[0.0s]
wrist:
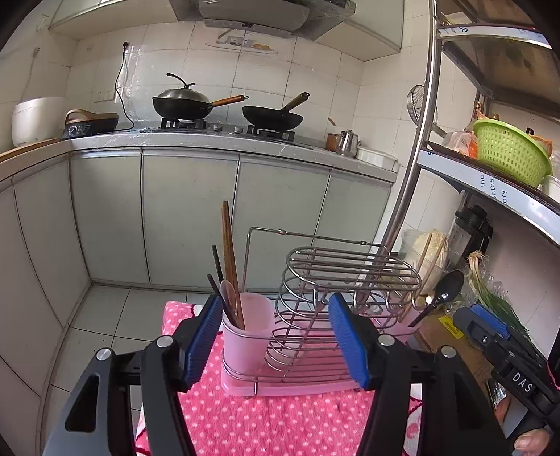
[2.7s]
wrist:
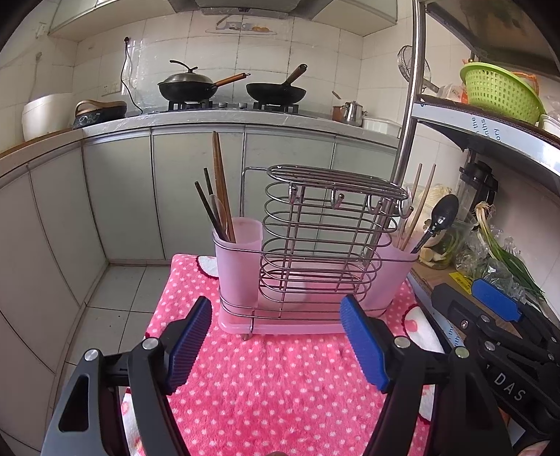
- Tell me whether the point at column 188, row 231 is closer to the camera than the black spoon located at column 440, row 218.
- No.
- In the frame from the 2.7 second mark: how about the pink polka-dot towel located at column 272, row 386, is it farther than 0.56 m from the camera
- No.
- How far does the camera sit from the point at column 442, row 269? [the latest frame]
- Roughly 0.470 m.
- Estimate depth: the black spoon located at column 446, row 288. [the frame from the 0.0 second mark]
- Roughly 0.238 m.
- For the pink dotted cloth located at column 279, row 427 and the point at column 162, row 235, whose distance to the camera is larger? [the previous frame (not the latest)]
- The point at column 162, row 235.
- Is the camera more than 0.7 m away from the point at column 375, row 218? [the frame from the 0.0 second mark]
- Yes.
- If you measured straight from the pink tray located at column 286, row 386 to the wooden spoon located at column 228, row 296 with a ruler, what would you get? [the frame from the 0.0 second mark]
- Roughly 0.173 m.
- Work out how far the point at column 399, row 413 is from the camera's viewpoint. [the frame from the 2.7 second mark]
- Roughly 0.040 m.
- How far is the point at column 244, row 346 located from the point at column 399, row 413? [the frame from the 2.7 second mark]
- Roughly 0.295 m.
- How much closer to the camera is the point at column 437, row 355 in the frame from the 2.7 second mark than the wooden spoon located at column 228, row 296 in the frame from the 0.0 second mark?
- 0.168 m.
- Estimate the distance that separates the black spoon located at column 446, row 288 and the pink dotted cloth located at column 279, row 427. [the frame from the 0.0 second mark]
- Roughly 0.309 m.
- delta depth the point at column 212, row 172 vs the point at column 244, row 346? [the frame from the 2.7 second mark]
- Roughly 0.603 m.
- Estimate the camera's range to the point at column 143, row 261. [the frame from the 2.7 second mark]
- Roughly 1.039 m.
